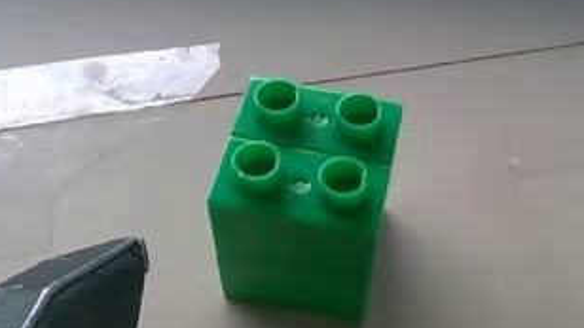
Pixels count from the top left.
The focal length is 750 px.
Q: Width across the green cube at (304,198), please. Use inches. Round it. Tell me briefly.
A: Measured across, the green cube at (304,198) comes to 1 in.
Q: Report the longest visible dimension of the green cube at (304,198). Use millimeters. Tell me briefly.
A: Tip to tip, the green cube at (304,198) measures about 44 mm.
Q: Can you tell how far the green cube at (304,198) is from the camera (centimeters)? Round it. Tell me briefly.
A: The z-distance from the camera to the green cube at (304,198) is 12 cm.
